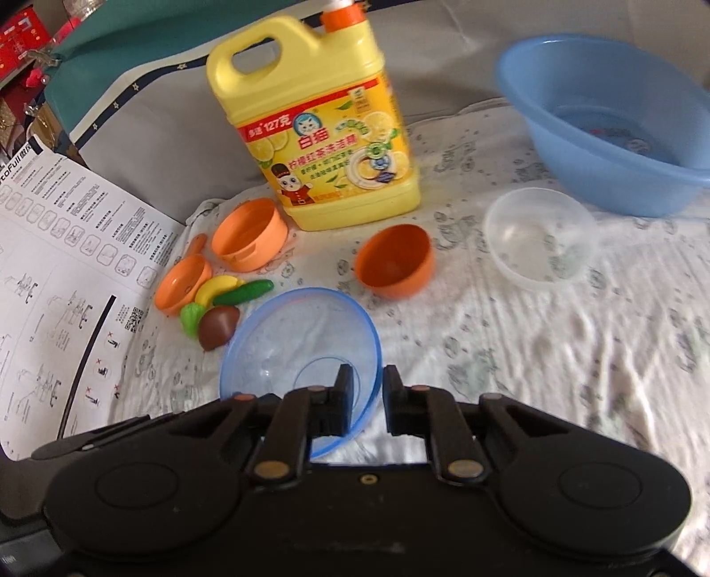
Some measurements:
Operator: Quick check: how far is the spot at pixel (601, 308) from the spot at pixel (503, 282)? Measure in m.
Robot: 0.08 m
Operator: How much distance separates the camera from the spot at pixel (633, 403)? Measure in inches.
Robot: 6 in
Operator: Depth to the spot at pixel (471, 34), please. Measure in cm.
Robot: 30 cm
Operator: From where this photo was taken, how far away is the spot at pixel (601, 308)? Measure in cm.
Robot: 21 cm
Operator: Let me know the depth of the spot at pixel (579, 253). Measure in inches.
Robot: 9 in
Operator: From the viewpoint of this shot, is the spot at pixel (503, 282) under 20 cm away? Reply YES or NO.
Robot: NO
